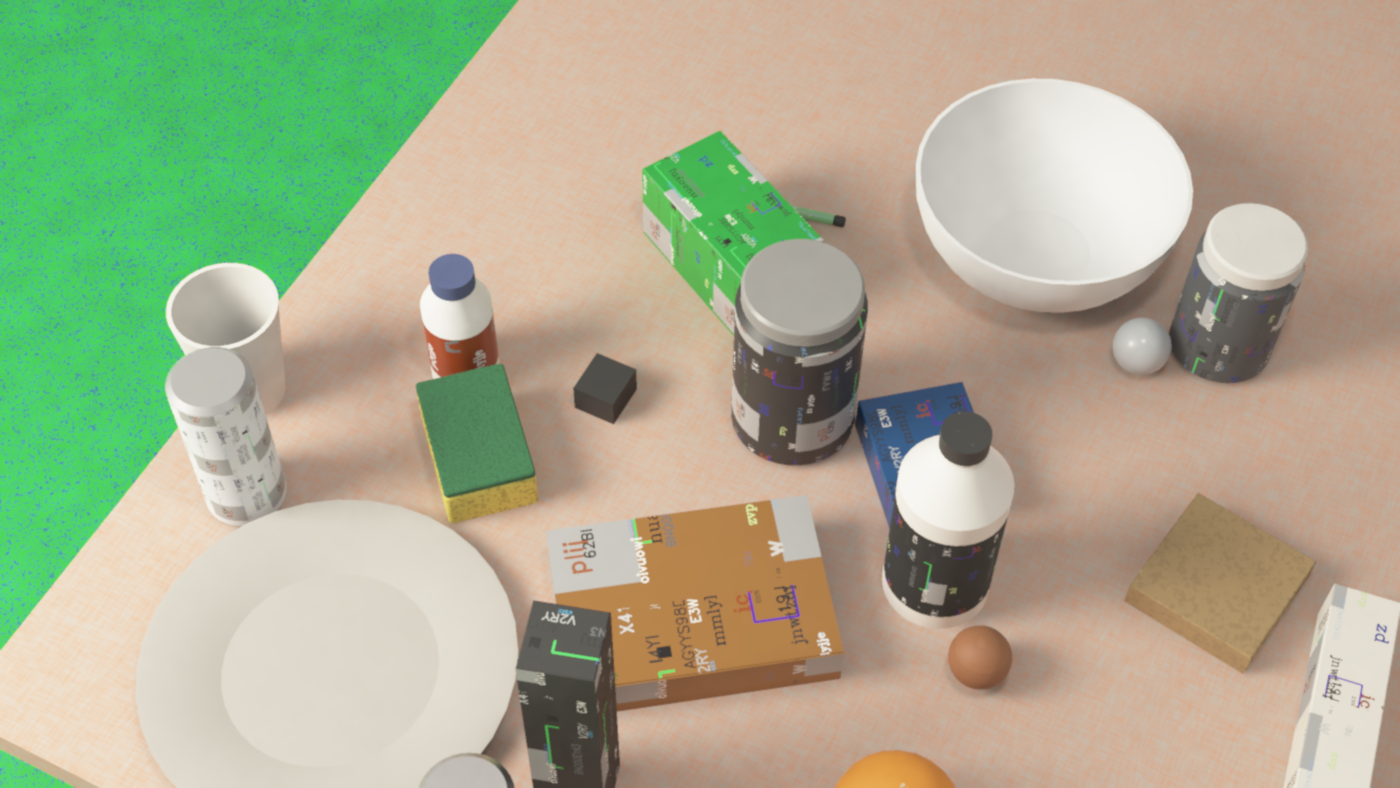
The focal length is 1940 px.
Pixel (x=35, y=170) appears at a camera distance of 244 centimetres.
The depth of the block at (x=605, y=388) is 132 centimetres.
Comparing pixel (x=1008, y=117) and the book at (x=705, y=599), the more distant object is pixel (x=1008, y=117).
